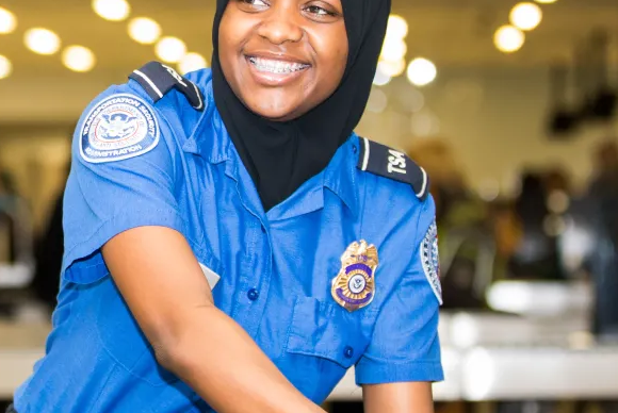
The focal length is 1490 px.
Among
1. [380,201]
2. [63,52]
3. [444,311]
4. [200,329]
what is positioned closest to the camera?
[200,329]

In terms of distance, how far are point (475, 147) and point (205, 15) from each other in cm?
680

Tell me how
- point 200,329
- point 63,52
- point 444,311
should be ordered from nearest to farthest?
point 200,329, point 444,311, point 63,52

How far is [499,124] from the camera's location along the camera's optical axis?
1991 cm

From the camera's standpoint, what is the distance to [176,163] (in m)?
1.55

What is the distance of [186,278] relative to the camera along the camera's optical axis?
144 cm

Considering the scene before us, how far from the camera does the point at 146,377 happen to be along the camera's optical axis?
5.18ft

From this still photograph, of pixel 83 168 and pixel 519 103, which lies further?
pixel 519 103

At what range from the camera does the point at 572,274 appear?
397 inches

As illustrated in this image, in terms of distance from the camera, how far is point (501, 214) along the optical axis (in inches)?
411

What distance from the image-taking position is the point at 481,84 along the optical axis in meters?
19.9

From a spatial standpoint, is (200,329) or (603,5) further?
(603,5)

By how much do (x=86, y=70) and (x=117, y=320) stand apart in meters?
17.7

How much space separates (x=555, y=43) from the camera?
16503 millimetres

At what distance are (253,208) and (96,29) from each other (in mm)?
13627

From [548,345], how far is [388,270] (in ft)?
10.3

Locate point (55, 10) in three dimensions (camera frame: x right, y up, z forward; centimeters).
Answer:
(-230, 179, 1350)

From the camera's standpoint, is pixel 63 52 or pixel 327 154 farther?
pixel 63 52

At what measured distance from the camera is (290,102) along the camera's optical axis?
1.55 meters

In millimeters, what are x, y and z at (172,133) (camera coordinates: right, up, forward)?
(-143, 76, 1555)

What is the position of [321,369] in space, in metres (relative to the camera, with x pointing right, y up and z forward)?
(0.01, -0.18, 1.65)

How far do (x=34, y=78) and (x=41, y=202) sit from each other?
70.2 inches

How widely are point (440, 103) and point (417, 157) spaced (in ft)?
39.9
